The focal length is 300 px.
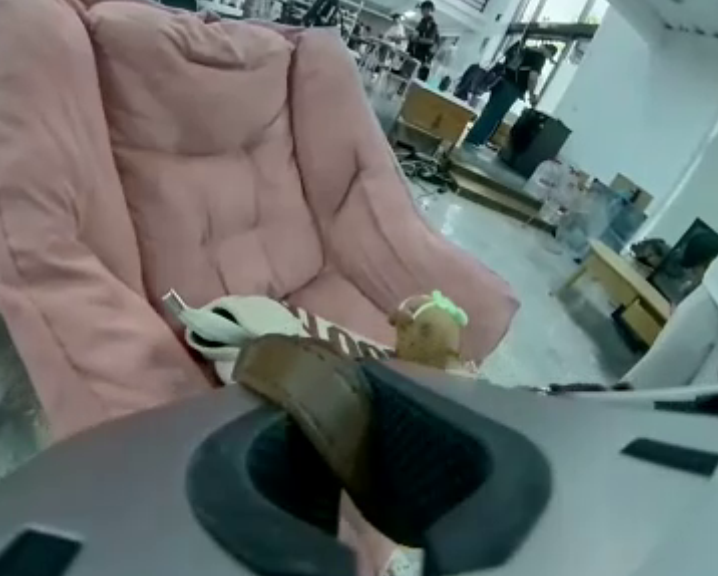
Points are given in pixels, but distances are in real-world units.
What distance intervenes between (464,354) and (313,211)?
392 mm

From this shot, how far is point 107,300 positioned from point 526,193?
351.2 centimetres

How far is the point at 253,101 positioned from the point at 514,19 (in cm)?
709.6

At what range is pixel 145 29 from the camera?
0.742 ft

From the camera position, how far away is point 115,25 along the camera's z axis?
0.653 ft

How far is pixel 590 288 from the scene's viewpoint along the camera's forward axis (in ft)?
7.684

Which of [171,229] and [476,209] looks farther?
[476,209]

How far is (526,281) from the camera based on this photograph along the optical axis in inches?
76.05

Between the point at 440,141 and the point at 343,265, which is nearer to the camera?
the point at 343,265

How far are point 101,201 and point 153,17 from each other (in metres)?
0.248

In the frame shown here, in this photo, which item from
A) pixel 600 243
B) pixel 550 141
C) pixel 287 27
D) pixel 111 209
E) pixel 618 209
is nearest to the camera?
pixel 111 209

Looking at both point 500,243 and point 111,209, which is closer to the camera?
point 111,209

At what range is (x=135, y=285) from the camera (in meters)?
0.291

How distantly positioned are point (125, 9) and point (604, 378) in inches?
91.81

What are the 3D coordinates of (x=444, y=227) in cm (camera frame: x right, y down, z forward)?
(58.6, -39.7, 199.9)

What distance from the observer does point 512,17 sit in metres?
4.159

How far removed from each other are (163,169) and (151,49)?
15.7 cm

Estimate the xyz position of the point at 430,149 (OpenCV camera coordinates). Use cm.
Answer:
(70.1, -130.7, 265.1)

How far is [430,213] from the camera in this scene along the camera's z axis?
2062 mm

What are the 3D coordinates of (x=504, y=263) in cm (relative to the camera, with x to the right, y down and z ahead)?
(100.6, -13.7, 199.5)

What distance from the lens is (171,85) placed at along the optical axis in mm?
286

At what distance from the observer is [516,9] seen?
403.1 cm

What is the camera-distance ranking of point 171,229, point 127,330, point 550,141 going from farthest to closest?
point 550,141 > point 171,229 > point 127,330
